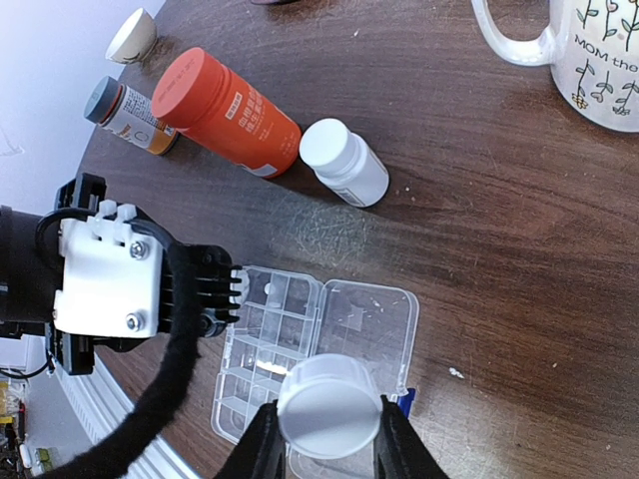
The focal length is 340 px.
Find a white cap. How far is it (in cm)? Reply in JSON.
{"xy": [329, 149], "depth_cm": 16.7}
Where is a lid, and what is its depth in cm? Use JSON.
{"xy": [103, 99], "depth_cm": 26.8}
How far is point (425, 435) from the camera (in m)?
0.16
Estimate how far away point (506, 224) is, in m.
0.17
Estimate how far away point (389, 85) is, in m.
0.23
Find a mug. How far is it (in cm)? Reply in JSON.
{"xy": [589, 44], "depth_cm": 10.4}
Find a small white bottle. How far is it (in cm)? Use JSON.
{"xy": [344, 164], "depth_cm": 17.1}
